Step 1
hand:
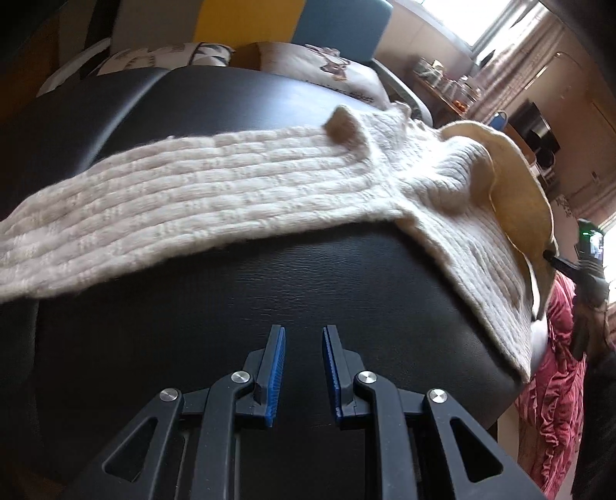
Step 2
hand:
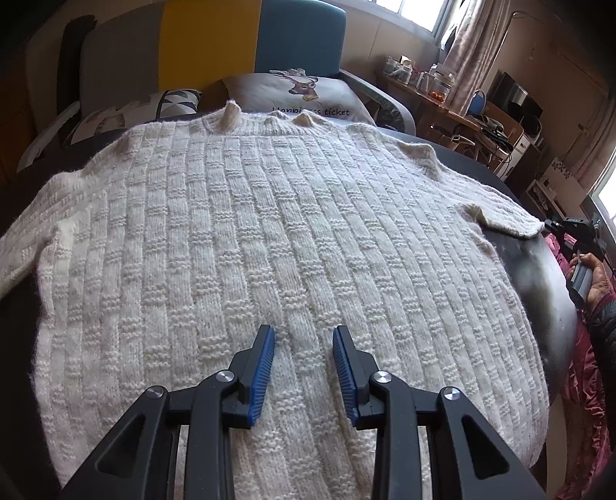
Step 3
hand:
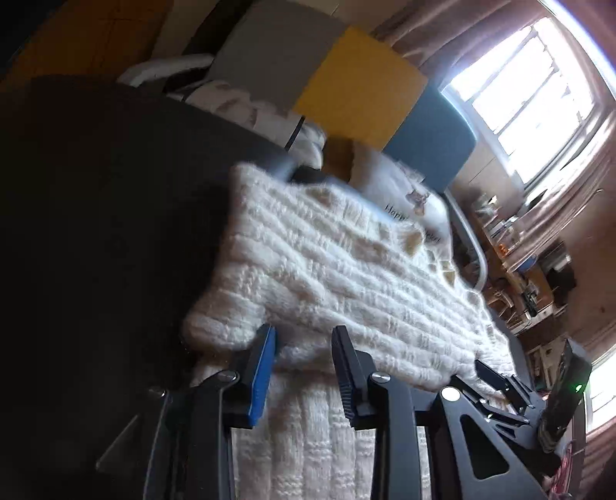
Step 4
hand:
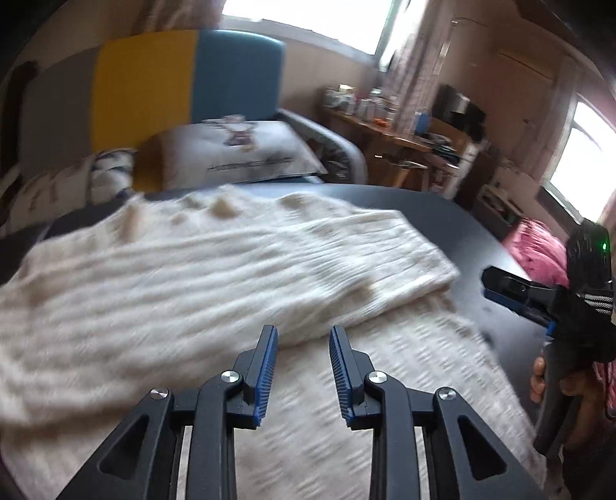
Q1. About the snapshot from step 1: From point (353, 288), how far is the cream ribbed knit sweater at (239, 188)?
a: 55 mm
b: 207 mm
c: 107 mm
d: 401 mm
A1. c

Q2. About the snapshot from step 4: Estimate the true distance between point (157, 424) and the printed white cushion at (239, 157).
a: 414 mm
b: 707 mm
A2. b

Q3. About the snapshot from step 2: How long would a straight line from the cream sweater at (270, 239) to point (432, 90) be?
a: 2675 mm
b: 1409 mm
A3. b

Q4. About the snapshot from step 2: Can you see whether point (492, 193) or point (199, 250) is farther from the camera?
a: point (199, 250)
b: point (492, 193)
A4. b

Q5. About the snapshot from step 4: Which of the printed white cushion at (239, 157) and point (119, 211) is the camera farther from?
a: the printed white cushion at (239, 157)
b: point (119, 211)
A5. a

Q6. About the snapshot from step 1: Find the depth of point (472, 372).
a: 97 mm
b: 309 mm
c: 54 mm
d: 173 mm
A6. d

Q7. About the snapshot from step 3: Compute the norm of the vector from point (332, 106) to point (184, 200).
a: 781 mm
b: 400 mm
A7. a

